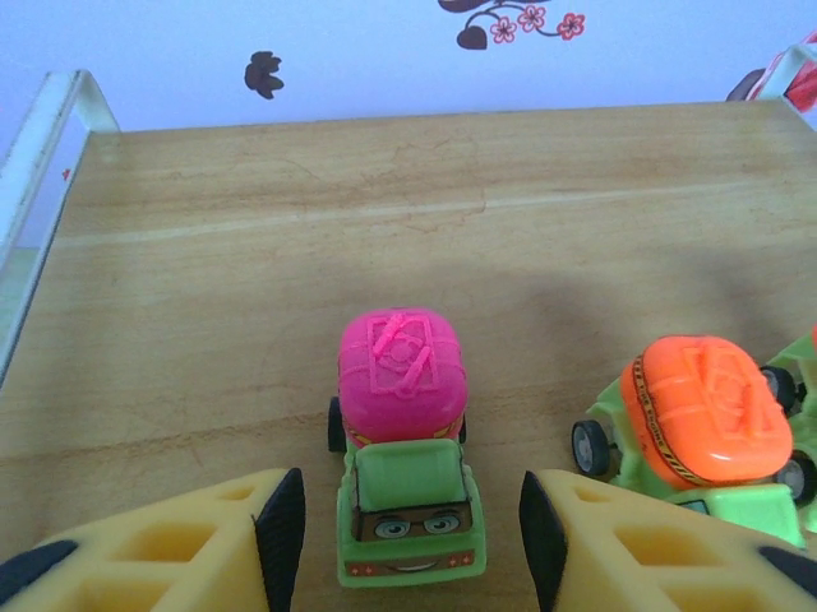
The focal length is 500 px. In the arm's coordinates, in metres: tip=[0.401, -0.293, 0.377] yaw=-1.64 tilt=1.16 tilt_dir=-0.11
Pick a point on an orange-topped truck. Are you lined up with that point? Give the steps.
Orange-topped truck: at (697, 416)
Spot straight below the gripper: (414, 462)
Error right in the picture ~ 0.052 m
Error up in the picture ~ 0.007 m
Picture right, in the arm's axes = (cos(yaw), sin(yaw)) = (cos(-1.64), sin(-1.64)) = (-0.069, -0.998)
Picture up, in the arm's axes = (-sin(yaw), cos(yaw)) = (0.998, -0.069)
Move = error right * picture right + error up * picture up = 0.052 * (-0.069, -0.998) + 0.007 * (0.998, -0.069) = (0.003, -0.052) m
New position = tip + move = (0.401, -0.293) + (0.003, -0.052) = (0.404, -0.345) m
Length of the move = sqrt(0.003**2 + (-0.052)**2) = 0.052 m
Lined up (within 0.02 m)? 0.052 >= 0.02, so no
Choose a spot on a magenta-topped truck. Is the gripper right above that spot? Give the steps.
Magenta-topped truck: at (402, 448)
Spot straight below the gripper: (414, 462)
Error right in the picture ~ -0.002 m
Error up in the picture ~ 0.001 m
Picture right, in the arm's axes = (cos(yaw), sin(yaw)) = (cos(-1.64), sin(-1.64)) = (-0.069, -0.998)
Picture up, in the arm's axes = (-sin(yaw), cos(yaw)) = (0.998, -0.069)
Move = error right * picture right + error up * picture up = -0.002 * (-0.069, -0.998) + 0.001 * (0.998, -0.069) = (0.001, 0.002) m
New position = tip + move = (0.401, -0.293) + (0.001, 0.002) = (0.402, -0.291) m
Length of the move = sqrt(0.001**2 + 0.002**2) = 0.002 m
Lined up (within 0.02 m)? 0.002 < 0.02, so yes
